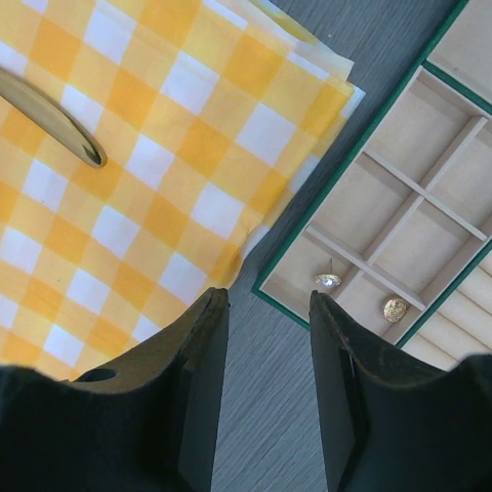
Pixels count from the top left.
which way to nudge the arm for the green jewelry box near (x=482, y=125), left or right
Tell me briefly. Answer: I'd say right.
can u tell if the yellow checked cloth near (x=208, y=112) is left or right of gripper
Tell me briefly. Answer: Hmm, left.
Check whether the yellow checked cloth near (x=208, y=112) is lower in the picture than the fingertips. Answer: No.
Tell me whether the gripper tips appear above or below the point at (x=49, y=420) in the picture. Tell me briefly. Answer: The gripper tips appear above the point at (x=49, y=420) in the picture.
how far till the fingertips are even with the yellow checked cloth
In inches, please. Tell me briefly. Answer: Roughly 4.6 inches.
